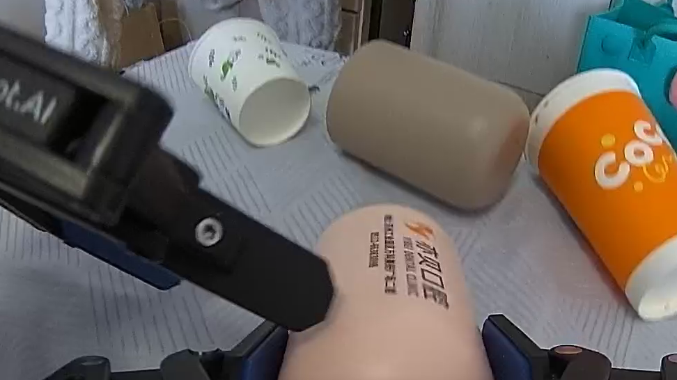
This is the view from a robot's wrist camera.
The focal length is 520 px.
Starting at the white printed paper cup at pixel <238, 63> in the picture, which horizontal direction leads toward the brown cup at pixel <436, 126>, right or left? right
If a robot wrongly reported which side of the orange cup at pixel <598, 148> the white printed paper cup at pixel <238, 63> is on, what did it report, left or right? right
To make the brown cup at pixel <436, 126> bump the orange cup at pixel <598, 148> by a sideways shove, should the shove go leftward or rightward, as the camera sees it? rightward
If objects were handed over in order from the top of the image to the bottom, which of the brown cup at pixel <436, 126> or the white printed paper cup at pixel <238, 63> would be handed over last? the brown cup
